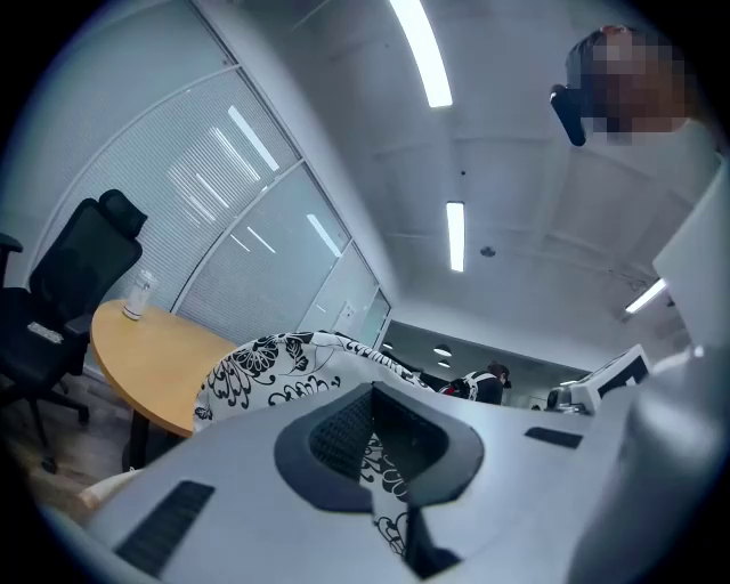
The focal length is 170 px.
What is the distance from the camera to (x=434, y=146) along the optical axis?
172.3cm

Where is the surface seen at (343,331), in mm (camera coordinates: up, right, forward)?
(-521, -323, 2365)

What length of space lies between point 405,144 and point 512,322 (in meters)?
3.463

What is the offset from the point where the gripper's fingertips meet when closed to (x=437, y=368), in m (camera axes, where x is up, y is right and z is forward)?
(-2.354, 2.257, 4.943)

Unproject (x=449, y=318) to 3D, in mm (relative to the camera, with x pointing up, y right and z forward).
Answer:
(-482, 1630, 3169)

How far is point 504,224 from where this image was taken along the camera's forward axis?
85.91 inches

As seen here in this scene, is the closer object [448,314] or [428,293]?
[448,314]

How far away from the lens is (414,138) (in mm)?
1724

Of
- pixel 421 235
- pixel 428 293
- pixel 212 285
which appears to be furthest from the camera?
pixel 428 293

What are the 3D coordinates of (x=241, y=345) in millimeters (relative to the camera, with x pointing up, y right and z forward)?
(-431, -1065, 1238)

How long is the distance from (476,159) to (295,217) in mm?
2319

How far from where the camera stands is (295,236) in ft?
4.951

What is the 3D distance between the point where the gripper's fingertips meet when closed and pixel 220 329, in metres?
1.517

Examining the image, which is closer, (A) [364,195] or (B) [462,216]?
(B) [462,216]

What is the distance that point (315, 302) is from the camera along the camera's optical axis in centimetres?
186.4

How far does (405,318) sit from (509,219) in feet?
8.533

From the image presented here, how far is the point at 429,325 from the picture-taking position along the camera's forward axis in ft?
10.686

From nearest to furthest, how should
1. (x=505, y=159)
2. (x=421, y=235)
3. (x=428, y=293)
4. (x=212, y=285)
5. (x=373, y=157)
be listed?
1. (x=212, y=285)
2. (x=505, y=159)
3. (x=373, y=157)
4. (x=421, y=235)
5. (x=428, y=293)

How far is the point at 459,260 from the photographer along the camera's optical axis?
2261 millimetres

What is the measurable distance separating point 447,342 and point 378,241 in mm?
3458

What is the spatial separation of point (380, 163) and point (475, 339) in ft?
11.022

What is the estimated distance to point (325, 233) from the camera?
70.72 inches

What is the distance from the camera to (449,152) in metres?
1.705

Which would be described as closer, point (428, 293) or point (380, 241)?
point (380, 241)

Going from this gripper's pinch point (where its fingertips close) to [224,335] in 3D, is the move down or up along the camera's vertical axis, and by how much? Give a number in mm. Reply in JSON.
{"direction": "down", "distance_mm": 276}

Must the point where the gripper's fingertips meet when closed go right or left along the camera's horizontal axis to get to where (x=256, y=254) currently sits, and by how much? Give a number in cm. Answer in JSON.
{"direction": "left", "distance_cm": 90.8}

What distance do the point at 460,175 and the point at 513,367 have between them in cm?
499.6
